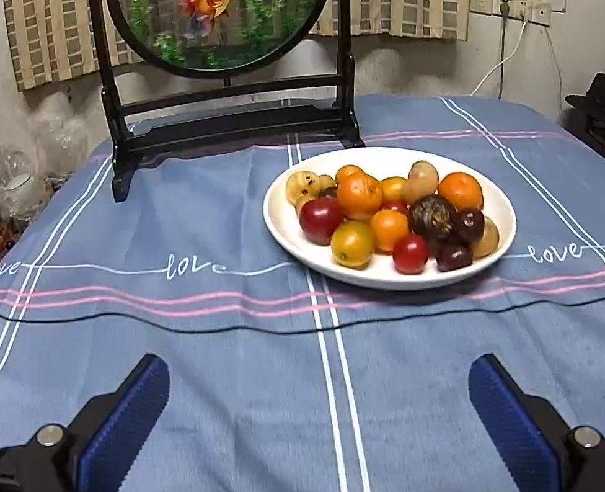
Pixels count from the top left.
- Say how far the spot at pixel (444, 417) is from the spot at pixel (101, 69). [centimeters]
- The distance is about 56.2cm.
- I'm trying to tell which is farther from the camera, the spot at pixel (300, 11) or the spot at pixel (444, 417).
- It would be the spot at pixel (300, 11).
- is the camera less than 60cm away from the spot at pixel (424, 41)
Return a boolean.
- False
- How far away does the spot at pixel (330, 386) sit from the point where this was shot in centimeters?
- It's 25.2cm away.
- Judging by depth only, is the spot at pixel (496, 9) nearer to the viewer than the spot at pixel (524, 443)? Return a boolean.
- False
